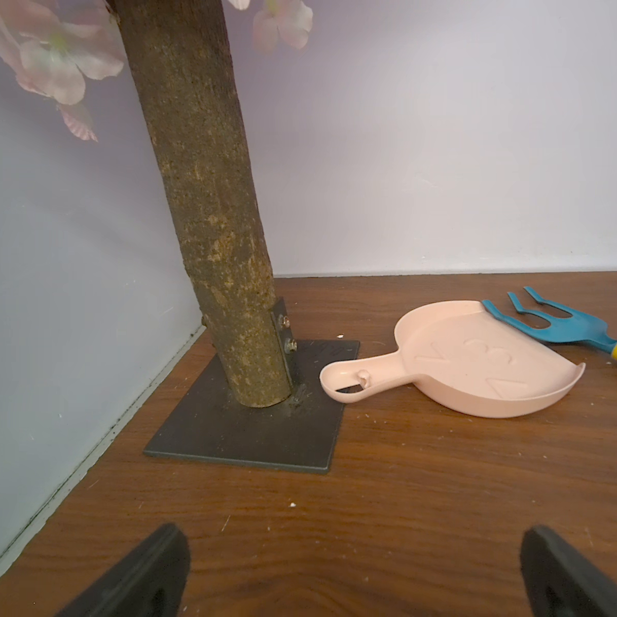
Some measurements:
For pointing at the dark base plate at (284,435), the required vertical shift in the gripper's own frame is down.
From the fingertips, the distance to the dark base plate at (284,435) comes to 17.6 centimetres.
